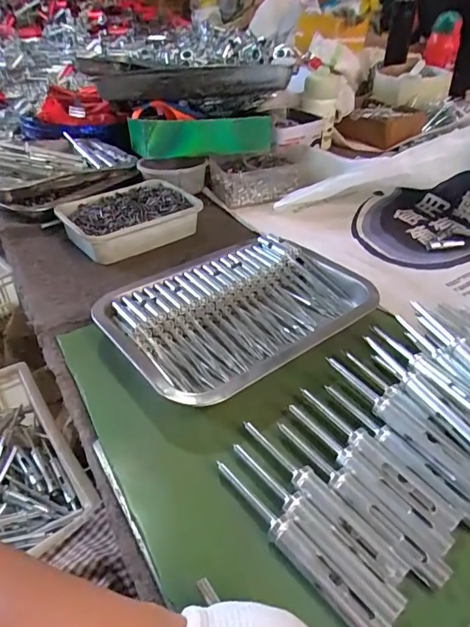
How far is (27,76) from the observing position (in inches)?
42.75

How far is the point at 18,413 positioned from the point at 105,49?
113.8cm

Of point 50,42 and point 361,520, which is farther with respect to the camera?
point 50,42

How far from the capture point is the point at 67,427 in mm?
905

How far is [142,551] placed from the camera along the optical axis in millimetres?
291

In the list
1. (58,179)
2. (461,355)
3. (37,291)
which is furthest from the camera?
(58,179)

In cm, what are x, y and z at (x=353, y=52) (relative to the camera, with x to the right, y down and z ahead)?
(32.0, -70.2, 119.6)

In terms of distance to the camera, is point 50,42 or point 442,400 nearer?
point 442,400

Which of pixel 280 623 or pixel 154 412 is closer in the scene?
pixel 280 623

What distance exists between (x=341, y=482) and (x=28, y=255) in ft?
1.558

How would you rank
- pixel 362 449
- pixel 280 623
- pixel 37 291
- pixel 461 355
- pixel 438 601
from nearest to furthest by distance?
pixel 280 623 < pixel 438 601 < pixel 362 449 < pixel 461 355 < pixel 37 291

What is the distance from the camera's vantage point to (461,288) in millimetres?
533

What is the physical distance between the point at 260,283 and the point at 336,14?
100.9 cm

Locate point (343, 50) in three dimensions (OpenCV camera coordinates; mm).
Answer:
(285, -690, 1163)

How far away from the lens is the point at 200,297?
0.461 meters

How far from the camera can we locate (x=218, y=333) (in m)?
0.456

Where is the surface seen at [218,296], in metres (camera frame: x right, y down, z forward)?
(-0.017, -0.018, 0.472)

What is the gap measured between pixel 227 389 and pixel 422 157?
42.4cm

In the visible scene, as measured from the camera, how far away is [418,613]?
0.876 ft

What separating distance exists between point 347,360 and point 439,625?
21.2cm

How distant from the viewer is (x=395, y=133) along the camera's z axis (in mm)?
929

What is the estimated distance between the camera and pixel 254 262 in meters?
0.520

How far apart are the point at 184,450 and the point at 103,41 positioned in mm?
1392
